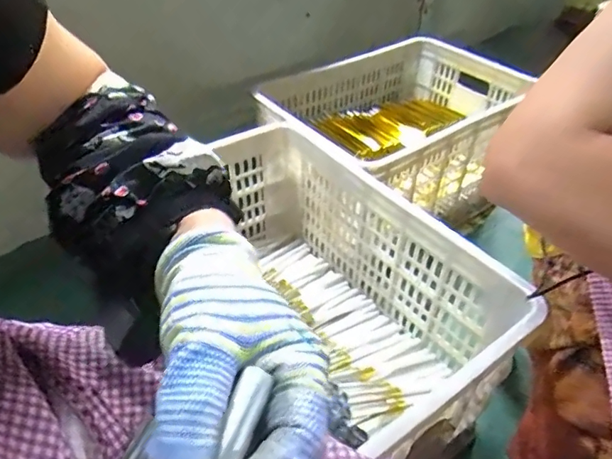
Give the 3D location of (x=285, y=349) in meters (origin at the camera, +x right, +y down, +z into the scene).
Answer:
(-0.009, 0.052, 0.211)

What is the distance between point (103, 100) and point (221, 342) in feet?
0.63

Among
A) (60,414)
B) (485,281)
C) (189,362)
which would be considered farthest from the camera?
(485,281)

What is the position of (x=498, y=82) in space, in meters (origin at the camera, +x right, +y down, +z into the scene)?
(0.401, -0.306, 1.020)

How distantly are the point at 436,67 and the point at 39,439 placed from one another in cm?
103.5

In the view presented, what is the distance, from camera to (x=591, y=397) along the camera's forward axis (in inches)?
20.82

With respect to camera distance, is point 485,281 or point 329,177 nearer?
point 485,281

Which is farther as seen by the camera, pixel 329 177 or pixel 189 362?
pixel 329 177

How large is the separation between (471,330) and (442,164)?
0.34 m

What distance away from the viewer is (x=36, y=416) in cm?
28.0

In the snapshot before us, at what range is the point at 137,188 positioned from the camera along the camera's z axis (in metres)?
0.27

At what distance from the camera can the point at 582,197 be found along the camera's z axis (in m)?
0.32

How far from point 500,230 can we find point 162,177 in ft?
3.12

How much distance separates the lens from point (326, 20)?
119.5 centimetres

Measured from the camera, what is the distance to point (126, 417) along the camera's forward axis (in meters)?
0.32

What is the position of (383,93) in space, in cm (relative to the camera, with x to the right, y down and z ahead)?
(18.2, -31.8, 114.2)

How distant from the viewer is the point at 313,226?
0.89 m

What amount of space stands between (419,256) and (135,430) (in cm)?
46.9

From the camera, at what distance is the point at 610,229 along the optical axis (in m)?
0.33

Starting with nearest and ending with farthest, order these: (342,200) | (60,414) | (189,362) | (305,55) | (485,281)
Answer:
(189,362)
(60,414)
(485,281)
(342,200)
(305,55)

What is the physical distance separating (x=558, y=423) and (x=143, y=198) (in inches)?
23.63

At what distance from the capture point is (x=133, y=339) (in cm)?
28.5
